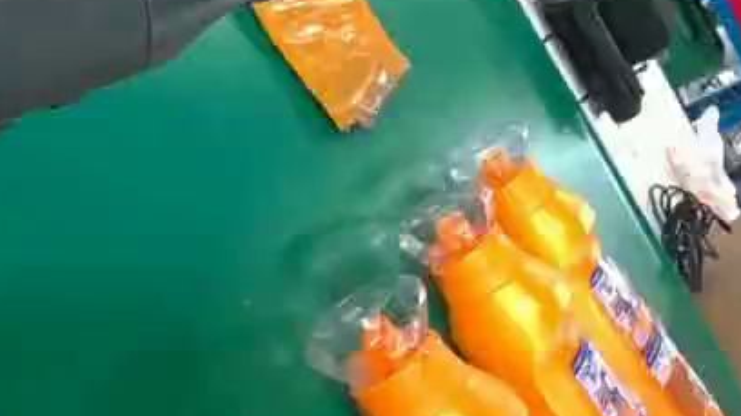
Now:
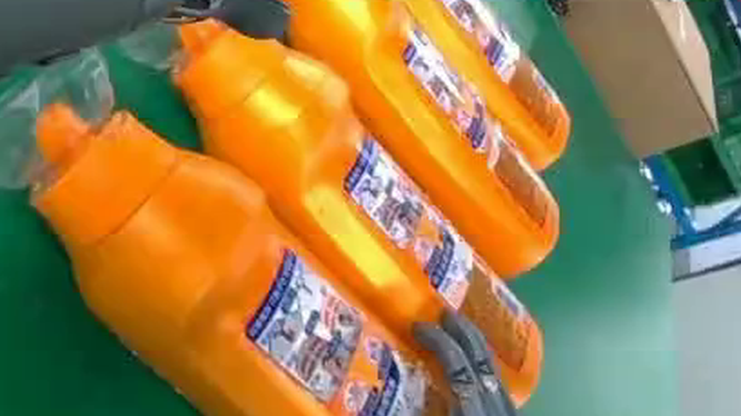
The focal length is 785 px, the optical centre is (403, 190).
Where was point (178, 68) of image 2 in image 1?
[362, 383]
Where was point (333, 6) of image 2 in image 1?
[506, 315]
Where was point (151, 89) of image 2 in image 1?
[329, 401]
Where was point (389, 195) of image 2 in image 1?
out of view
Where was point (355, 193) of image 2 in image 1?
out of view
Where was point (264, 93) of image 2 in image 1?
out of view
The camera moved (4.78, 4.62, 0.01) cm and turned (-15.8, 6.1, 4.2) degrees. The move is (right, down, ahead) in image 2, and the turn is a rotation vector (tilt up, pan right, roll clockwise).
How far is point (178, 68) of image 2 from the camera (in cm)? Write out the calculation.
Same point in image 1: (362, 383)
Lens distortion: small
Corrected for the turn = (362, 383) rotated by (15.8, -6.1, -4.2) degrees = (286, 169)
Parallax in x = 286 - 178 = 108 px
Pixels from centre = 286 - 403 = -117 px
Depth = (focal length * move right - pixels from centre * move ahead) / parallax = (785 * 4.78 - (-117) * 0.01) / 108 = (3752.3 - (-1.17)) / 108 = 3753.47 / 108 = 34.8 cm
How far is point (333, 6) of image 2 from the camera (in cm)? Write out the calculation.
Same point in image 1: (506, 315)
Lens distortion: small
Corrected for the turn = (506, 315) rotated by (15.8, -6.1, -4.2) degrees = (422, 92)
Parallax in x = 422 - 333 = 89 px
Pixels from centre = 422 - 403 = 19 px
Depth = (focal length * move right - pixels from centre * move ahead) / parallax = (785 * 4.78 - 19 * 0.01) / 89 = (3752.3 - 0.19) / 89 = 3752.11 / 89 = 42.2 cm
